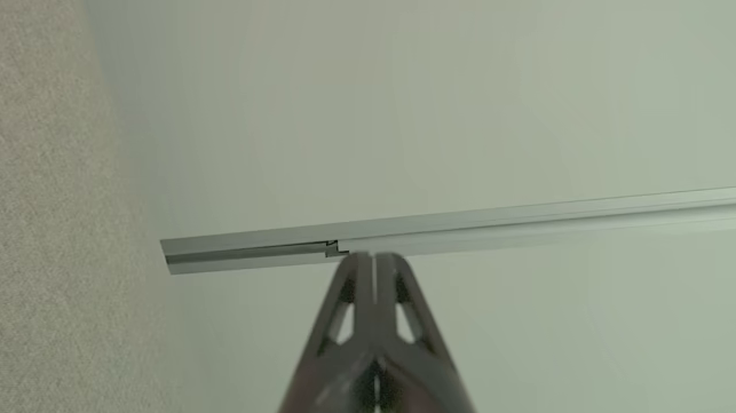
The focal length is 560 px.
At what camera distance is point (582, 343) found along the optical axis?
35.40 inches

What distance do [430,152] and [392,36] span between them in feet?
0.514

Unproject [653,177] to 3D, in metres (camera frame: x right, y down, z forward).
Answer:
(0.392, -0.040, 0.760)

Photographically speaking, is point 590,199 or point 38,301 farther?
point 590,199

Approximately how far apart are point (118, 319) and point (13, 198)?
115 mm

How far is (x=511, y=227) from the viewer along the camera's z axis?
0.795 m

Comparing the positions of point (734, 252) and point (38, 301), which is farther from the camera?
point (734, 252)

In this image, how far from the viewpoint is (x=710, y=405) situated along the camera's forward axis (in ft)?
3.210

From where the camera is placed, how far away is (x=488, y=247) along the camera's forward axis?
80.6 cm

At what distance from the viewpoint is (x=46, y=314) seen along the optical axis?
10.48 inches

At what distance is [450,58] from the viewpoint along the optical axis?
2.197 ft

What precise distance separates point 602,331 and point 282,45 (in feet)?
2.150

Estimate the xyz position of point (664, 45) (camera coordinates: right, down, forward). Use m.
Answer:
(0.358, -0.196, 0.671)

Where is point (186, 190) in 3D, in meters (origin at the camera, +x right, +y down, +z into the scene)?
(-0.234, -0.021, 0.736)

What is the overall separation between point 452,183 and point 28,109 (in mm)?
552

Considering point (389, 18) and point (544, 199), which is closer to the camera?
point (389, 18)

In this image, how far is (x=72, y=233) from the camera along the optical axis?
0.303 metres

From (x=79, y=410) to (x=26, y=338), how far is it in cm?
5.7

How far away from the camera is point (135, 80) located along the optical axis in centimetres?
66.4

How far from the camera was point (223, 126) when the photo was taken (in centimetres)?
69.8

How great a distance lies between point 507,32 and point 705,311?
0.574 metres

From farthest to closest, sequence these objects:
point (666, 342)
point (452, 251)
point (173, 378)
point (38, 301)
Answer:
point (666, 342)
point (452, 251)
point (173, 378)
point (38, 301)

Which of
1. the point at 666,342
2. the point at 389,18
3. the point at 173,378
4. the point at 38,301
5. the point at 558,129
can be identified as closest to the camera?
the point at 38,301
